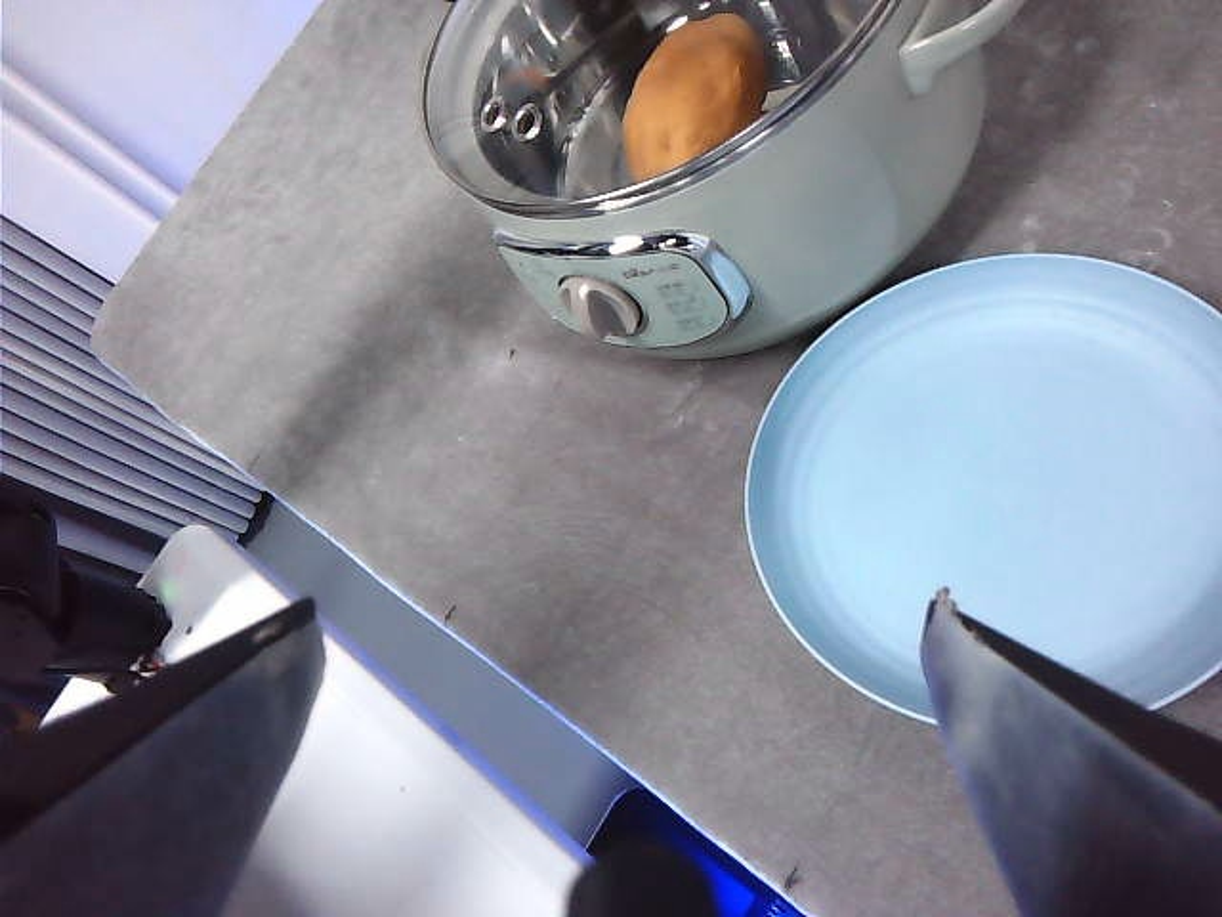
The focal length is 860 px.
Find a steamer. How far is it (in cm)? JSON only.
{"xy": [842, 211], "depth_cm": 35.2}
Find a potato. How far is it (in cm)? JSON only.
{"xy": [695, 92], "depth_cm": 38.6}
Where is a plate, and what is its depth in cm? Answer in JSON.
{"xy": [1012, 459], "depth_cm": 35.6}
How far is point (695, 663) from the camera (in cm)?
38.8
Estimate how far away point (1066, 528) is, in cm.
33.5
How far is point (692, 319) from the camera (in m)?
0.378
